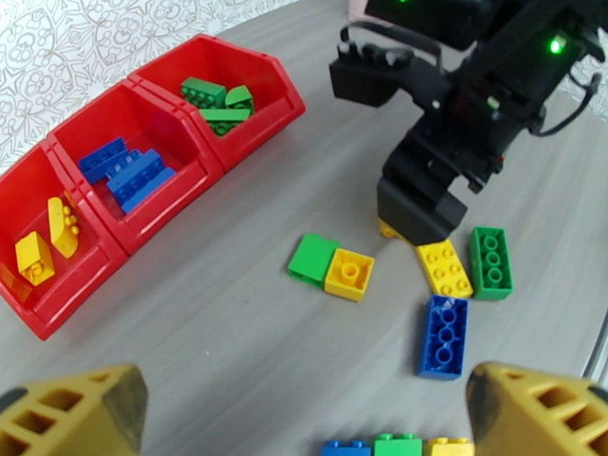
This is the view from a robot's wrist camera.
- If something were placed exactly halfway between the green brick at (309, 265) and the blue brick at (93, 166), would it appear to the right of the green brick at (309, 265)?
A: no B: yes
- A
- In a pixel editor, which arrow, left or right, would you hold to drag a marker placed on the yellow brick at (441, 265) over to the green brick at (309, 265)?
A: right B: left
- B
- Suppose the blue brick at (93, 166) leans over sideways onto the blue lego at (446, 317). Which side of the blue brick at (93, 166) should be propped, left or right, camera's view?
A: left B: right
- B
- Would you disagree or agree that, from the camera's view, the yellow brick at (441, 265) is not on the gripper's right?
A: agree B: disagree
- B
